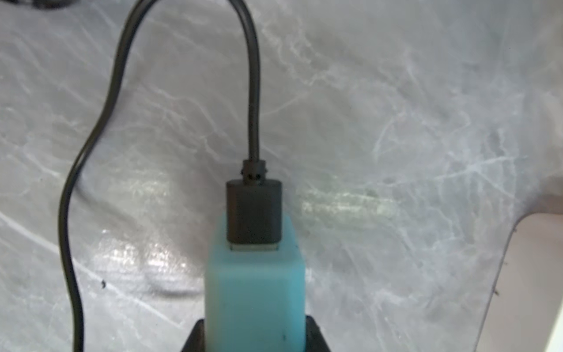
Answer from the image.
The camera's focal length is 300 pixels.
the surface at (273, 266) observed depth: 8 centimetres
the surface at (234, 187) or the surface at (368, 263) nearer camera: the surface at (234, 187)
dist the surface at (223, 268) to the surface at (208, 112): 5 centimetres
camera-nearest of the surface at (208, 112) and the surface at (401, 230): the surface at (208, 112)
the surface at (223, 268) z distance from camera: 7 centimetres
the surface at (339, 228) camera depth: 12 centimetres
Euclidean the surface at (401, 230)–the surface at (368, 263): 2 centimetres
